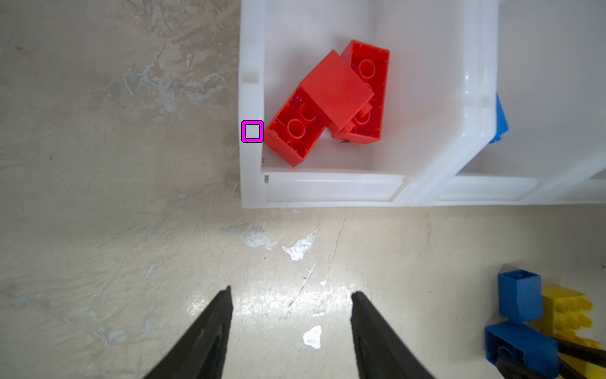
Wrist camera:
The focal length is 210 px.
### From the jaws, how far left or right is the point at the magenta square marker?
1.6 cm to the left

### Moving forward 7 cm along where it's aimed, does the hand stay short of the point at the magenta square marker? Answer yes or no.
no

